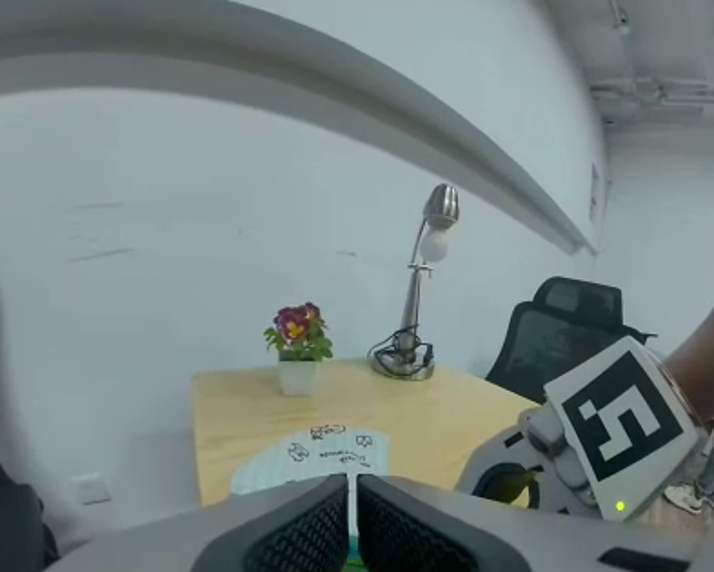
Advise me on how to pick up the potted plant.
Grip it gently by the pot rather than by the flowers or leaves, and keep it upright.

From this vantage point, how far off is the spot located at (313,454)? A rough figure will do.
0.21 meters

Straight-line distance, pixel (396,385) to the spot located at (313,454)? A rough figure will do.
0.36 meters

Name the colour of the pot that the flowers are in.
White

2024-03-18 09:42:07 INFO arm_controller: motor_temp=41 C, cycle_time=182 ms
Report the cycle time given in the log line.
182 ms

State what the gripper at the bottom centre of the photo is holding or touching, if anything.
It seems to be at the pale sheet with black drawings, but a firm grip isn't clear

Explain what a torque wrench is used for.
It is used to tighten bolts or nuts to a specific torque.

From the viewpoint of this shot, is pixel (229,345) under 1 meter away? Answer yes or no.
Yes

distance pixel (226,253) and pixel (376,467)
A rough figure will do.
0.60 meters

